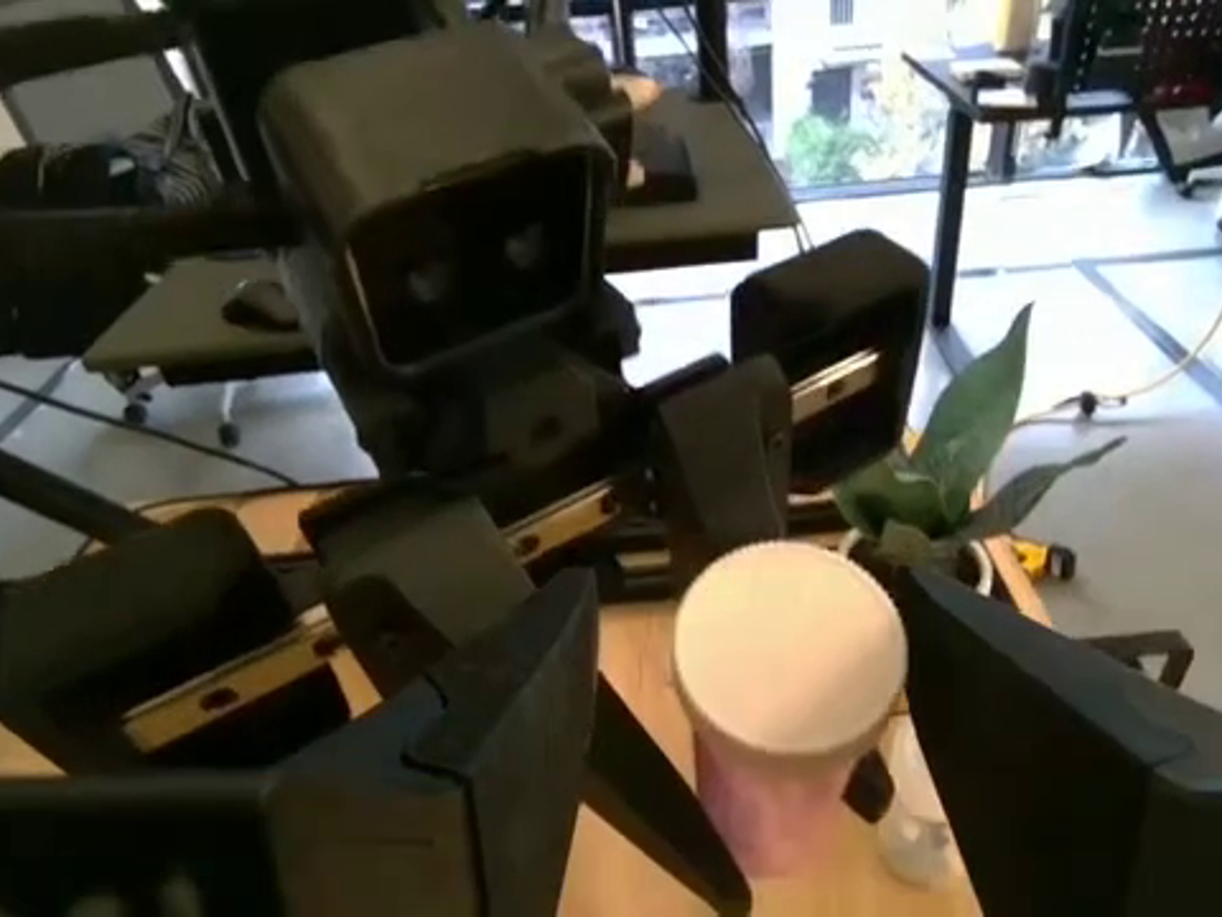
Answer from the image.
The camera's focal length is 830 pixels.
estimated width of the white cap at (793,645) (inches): 1.0
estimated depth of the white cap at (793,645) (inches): 3.8
